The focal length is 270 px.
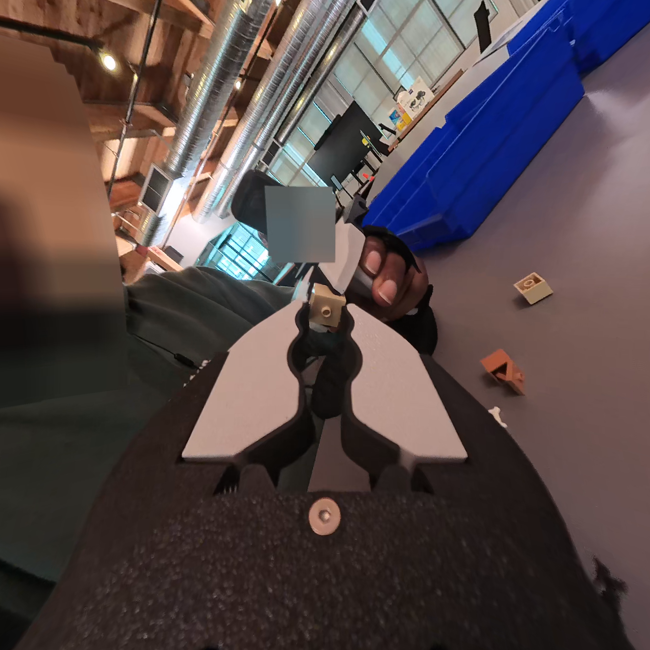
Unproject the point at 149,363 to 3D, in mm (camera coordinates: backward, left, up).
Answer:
(-298, 192, -42)

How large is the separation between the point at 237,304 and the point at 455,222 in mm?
316

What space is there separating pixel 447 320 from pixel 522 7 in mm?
6497

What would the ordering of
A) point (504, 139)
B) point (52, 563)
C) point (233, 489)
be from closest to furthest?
point (233, 489) → point (52, 563) → point (504, 139)

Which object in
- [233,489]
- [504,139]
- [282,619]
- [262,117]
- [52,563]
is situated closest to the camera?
[282,619]

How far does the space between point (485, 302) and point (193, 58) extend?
4.995m

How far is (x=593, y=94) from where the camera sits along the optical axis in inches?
14.00

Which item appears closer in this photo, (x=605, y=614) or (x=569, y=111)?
(x=605, y=614)

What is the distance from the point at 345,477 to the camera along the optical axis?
0.240 m

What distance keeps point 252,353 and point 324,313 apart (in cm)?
5.0

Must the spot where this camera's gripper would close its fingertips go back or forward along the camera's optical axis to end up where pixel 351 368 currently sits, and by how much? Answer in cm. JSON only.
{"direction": "back", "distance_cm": 4.1}

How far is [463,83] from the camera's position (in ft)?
3.662

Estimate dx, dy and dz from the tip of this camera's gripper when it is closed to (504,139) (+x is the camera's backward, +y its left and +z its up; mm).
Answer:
(-197, -225, 223)

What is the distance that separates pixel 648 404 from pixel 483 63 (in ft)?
4.759

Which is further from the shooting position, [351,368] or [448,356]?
[448,356]

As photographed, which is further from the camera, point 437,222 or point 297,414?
point 437,222

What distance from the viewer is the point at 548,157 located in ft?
1.111

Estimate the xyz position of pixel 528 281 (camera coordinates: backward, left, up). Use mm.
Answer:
(-210, -156, 33)

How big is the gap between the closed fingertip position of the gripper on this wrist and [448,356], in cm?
15.2

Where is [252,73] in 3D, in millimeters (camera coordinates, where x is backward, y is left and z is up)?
(-4386, 1173, 4049)

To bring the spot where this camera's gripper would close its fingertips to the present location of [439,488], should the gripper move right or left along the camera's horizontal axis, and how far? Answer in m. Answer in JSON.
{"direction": "right", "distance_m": 0.024}

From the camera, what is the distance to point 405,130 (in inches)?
97.17

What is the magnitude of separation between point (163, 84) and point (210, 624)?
509.2cm

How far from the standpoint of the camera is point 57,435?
0.759ft

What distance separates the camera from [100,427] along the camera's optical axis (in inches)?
9.69

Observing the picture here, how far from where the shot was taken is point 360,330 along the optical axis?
0.107m

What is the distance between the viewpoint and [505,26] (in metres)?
4.198
